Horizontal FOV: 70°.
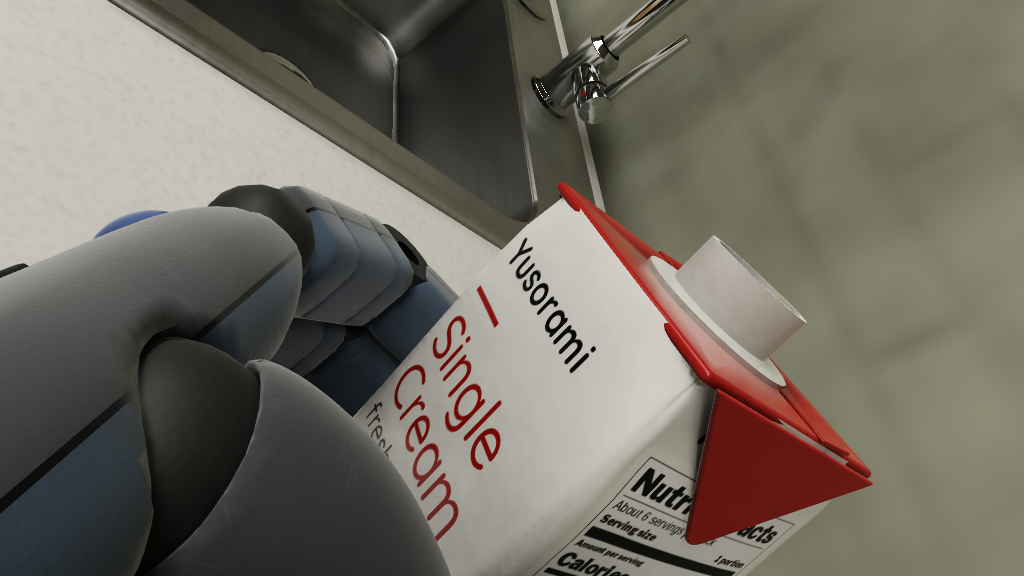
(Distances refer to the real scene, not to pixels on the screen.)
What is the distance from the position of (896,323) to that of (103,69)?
0.489 meters

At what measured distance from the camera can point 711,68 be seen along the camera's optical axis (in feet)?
2.344

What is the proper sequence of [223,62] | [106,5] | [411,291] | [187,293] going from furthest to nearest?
1. [223,62]
2. [106,5]
3. [411,291]
4. [187,293]

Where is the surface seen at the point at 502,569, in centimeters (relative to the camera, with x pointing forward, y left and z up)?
(10.6, 0.1, -4.1)

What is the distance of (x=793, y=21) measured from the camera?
664mm

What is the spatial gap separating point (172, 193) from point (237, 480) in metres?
0.304

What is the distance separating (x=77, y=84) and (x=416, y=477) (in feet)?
0.964

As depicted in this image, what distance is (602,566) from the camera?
4.39 inches

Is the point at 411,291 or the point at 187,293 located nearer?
the point at 187,293

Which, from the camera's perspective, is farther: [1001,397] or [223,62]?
[1001,397]

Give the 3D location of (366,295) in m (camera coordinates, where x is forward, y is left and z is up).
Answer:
(0.138, 0.028, -0.001)

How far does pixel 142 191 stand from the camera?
32.2 cm

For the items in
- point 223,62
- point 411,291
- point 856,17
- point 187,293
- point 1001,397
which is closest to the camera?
point 187,293

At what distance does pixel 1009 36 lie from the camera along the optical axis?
0.514 metres

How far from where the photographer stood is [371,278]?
0.133m

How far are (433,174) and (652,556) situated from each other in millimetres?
423

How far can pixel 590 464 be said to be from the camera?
101mm

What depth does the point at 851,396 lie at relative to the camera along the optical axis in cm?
48.7

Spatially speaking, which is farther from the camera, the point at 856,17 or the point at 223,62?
the point at 856,17

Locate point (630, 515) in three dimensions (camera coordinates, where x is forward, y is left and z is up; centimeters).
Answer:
(10.6, -1.7, -3.3)

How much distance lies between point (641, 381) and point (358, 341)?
0.245 ft

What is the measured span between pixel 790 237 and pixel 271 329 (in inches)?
21.35

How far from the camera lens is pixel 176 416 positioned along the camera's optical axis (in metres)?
0.065
